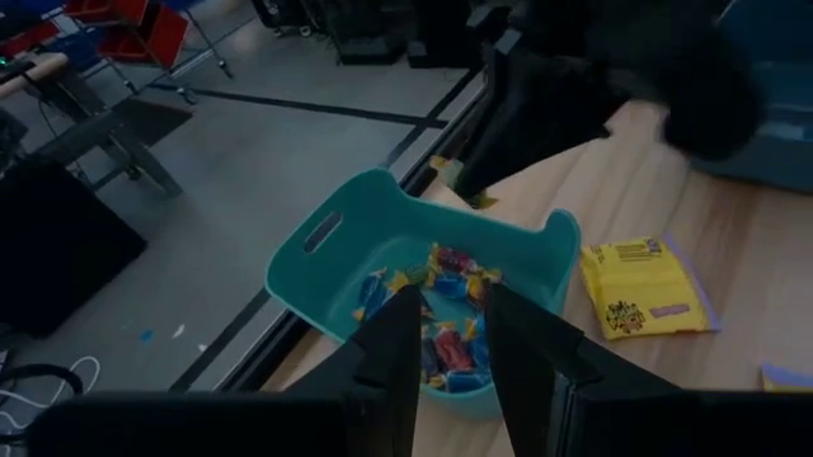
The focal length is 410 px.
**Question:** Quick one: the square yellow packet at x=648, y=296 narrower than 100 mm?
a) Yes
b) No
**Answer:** a

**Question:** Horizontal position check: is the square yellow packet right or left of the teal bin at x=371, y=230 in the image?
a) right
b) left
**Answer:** a

